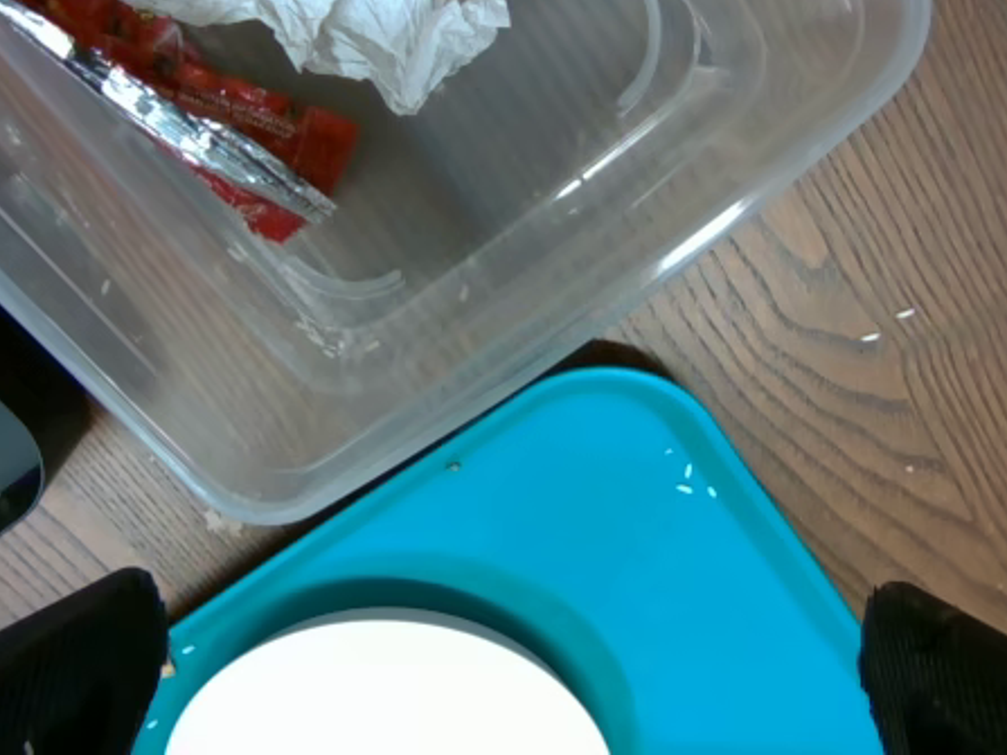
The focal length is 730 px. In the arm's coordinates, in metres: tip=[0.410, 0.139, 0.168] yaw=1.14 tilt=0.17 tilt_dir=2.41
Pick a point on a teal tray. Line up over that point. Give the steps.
Teal tray: at (582, 528)
Where the gripper would land: (491, 304)
Offset right in the picture ≈ 0.036 m
Offset up in the picture ≈ -0.090 m
Picture right, in the arm's axes = (cos(yaw), sin(yaw)) = (cos(1.14), sin(1.14)) = (0.418, 0.909)
Picture up, in the arm's axes = (-sin(yaw), cos(yaw)) = (-0.909, 0.418)
Move = offset right × picture right + offset up × picture up = 0.036 × (0.418, 0.909) + (-0.090) × (-0.909, 0.418) = (0.097, -0.005) m
Target = tip + move = (0.410, 0.139) + (0.097, -0.005) = (0.507, 0.134) m
Distance to move = √(0.097² + (-0.005)²) = 0.097 m
Lined up already (within 0.02 m)? 0.097 ≥ 0.02, so no
